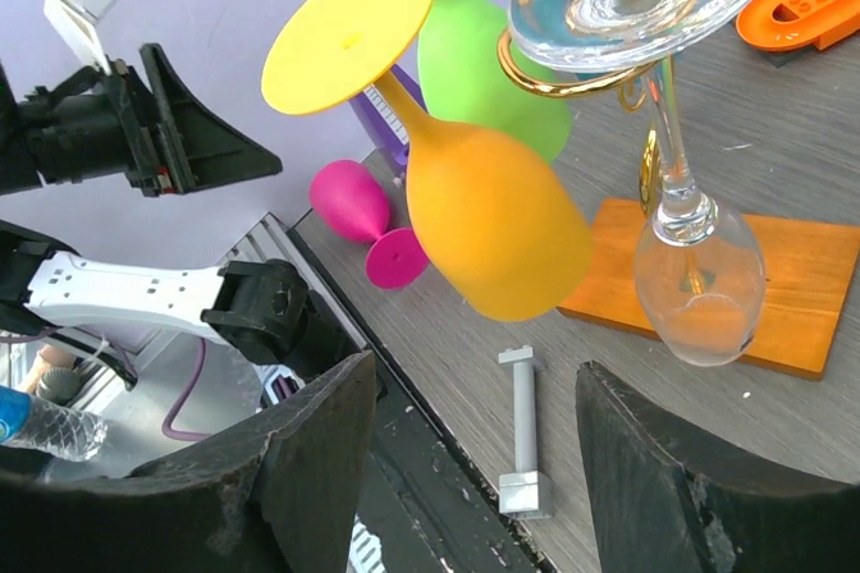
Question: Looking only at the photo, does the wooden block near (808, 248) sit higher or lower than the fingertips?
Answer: Higher.

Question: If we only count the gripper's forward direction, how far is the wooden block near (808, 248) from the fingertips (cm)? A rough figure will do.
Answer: 22 cm.

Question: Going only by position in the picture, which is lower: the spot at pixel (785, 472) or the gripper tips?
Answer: The spot at pixel (785, 472).

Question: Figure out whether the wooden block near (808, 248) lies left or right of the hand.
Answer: Right.

